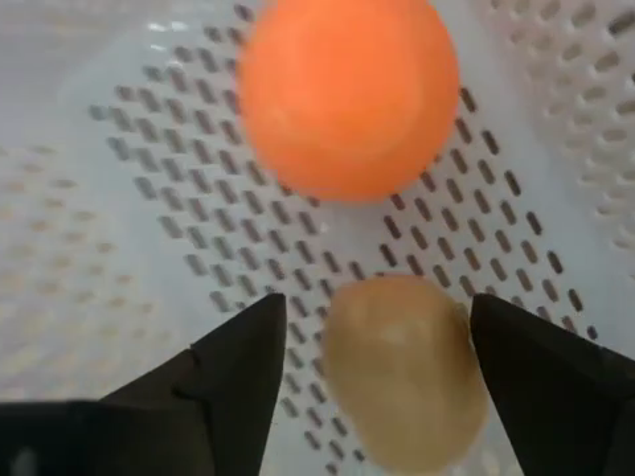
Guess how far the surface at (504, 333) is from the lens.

8.7 cm.

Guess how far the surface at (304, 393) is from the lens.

13.8 cm.

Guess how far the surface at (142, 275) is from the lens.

13.4 cm.

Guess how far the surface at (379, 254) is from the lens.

12.9 cm.

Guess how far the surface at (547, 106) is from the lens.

11.0 cm.

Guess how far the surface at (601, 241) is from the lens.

11.9 cm.

